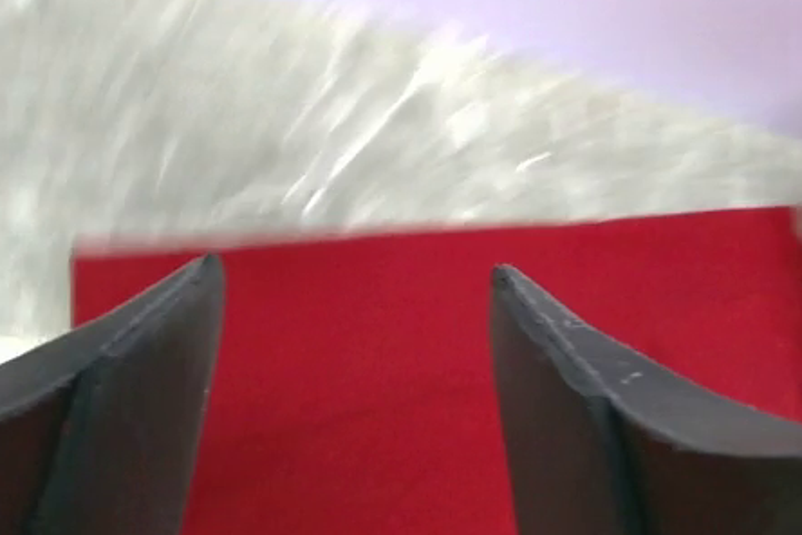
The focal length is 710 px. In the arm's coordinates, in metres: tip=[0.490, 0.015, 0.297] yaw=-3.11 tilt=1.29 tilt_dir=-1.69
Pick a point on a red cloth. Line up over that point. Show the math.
Red cloth: pixel (351, 501)
Spot straight below the gripper: (144, 392)
Gap right in the picture ≈ 0.124 m
Gap up in the picture ≈ -0.054 m
Picture right, in the arm's axes = (cos(yaw), sin(yaw)) = (cos(-3.11), sin(-3.11)) = (-1.000, -0.032)
Picture up, in the arm's axes = (-sin(yaw), cos(yaw)) = (0.032, -1.000)
Move = gap right × picture right + gap up × picture up = 0.124 × (-1.000, -0.032) + (-0.054) × (0.032, -1.000) = (-0.126, 0.050) m
Target = tip + move = (0.490, 0.015) + (-0.126, 0.050) = (0.364, 0.065) m
Distance to move = √((-0.126)² + 0.050²) = 0.136 m
Lined up before the move (within 0.02 m)? 0.136 ≥ 0.02, so no
